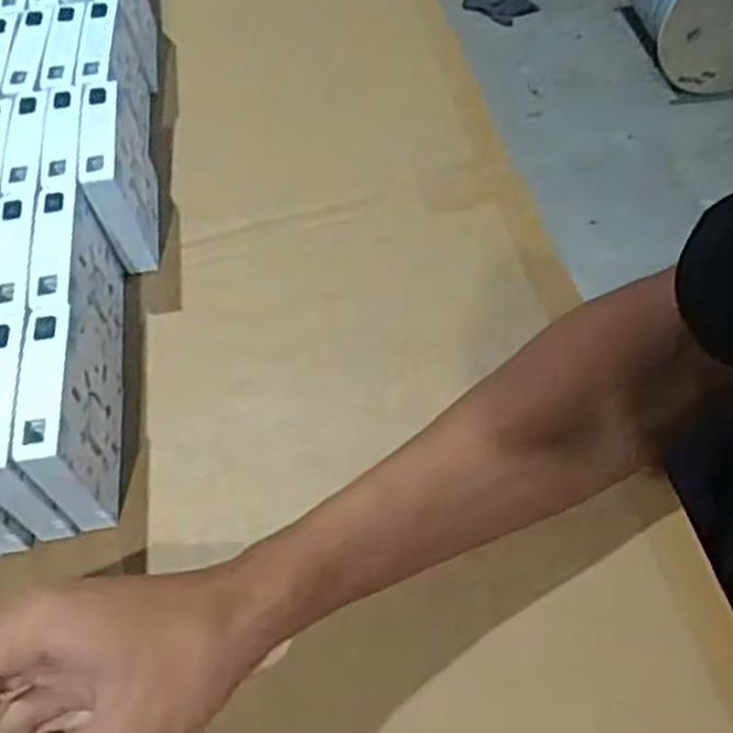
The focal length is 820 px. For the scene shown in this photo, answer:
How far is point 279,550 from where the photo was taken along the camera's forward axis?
0.339 meters

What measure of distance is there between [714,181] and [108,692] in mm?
1494

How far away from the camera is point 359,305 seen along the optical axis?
51.5cm

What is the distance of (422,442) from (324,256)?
0.194 metres

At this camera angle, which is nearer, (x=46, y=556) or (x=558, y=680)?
(x=558, y=680)

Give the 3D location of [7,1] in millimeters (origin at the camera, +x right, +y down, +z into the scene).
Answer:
(-242, -246, 554)

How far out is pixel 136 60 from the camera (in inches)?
22.80

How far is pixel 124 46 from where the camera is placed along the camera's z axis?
562 mm

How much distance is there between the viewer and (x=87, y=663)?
30.5 centimetres

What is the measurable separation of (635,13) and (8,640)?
1768mm

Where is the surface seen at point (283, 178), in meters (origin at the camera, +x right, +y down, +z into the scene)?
(-0.058, -0.132, 0.572)

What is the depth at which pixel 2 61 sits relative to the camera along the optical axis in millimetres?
521

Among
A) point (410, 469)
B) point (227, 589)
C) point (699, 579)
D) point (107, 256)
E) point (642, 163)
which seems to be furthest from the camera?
point (642, 163)

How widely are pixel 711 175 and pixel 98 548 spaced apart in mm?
1410

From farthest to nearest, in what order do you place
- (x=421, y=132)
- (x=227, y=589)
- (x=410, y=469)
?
(x=421, y=132) → (x=410, y=469) → (x=227, y=589)

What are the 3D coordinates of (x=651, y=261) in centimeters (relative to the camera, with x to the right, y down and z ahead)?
(51.0, -18.7, 142.9)

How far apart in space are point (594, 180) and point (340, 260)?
111.7cm

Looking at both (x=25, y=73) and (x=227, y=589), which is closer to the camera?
(x=227, y=589)

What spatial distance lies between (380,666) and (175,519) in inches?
5.24

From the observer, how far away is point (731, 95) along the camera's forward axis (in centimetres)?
160.4

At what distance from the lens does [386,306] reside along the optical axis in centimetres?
51.3

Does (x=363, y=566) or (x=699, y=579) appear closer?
(x=363, y=566)

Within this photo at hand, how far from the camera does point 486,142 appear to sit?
0.575 m
